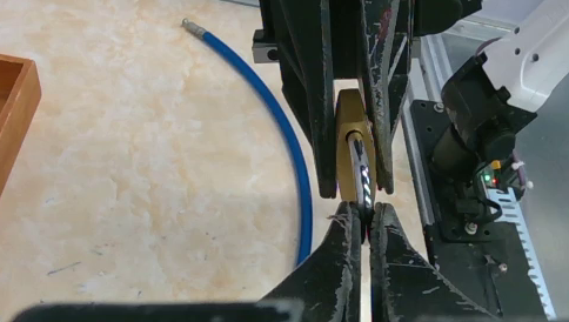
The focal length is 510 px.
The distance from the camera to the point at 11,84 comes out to 20.2 inches.
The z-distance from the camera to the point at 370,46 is 6.9 inches.
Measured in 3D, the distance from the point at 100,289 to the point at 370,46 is 13.7 inches.
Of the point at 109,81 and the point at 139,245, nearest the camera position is the point at 139,245.
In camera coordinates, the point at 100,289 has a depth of 17.3 inches.
